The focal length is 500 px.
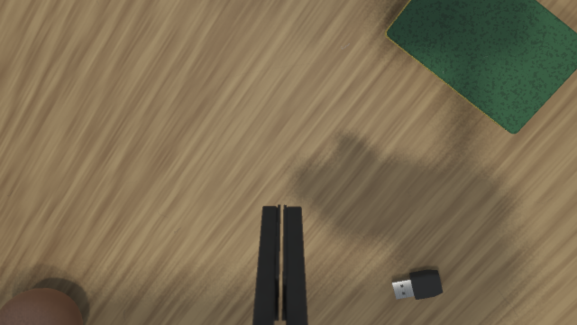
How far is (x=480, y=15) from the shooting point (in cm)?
25.1

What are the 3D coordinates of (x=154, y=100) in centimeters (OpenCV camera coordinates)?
(-8.6, -4.0, 32.0)

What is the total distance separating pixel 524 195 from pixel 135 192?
0.249m

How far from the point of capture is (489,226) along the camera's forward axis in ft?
1.014

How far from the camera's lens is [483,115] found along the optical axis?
0.963 feet

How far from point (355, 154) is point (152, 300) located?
179 mm

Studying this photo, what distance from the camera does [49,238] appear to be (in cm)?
35.5

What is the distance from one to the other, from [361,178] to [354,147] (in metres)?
0.020

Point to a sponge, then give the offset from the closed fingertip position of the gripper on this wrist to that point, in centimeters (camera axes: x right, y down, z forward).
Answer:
(490, 52), offset (10.6, -7.6, 9.0)

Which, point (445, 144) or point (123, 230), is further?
point (123, 230)

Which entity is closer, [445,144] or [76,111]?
[445,144]

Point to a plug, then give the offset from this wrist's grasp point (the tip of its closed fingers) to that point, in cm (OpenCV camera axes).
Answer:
(418, 285), offset (8.5, 5.8, 15.0)

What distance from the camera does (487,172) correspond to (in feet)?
0.989

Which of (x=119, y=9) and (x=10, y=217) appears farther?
(x=10, y=217)

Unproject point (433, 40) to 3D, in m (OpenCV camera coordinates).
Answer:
(0.075, -0.063, 0.257)

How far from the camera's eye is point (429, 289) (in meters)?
0.314

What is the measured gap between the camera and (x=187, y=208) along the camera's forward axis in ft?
1.098

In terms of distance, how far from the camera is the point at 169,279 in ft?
1.147

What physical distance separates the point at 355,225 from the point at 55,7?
235 millimetres
